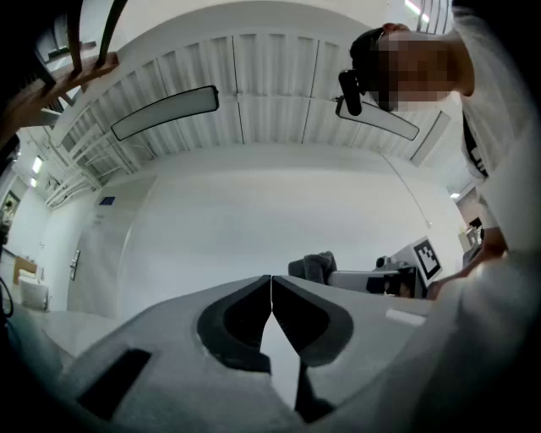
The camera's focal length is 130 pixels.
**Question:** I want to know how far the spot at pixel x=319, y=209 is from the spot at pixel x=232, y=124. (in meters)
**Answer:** approximately 1.347 m

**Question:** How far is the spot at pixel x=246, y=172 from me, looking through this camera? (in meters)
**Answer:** approximately 1.184 m

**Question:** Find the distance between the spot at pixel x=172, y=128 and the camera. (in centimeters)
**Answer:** approximately 115.3 cm

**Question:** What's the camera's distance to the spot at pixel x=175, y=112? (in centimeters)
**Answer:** approximately 76.3 cm

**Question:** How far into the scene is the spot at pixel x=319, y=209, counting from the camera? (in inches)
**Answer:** approximately 38.7 in

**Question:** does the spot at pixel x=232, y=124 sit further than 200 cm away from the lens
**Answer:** no

